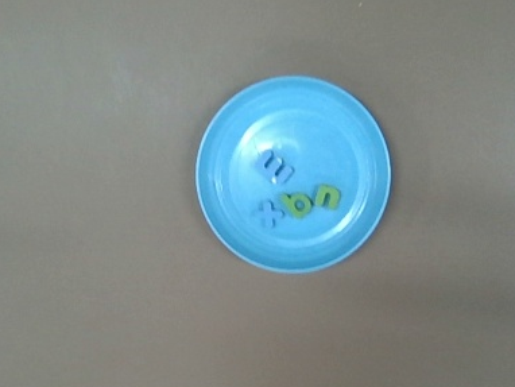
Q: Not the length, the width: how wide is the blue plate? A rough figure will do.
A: 8 inches
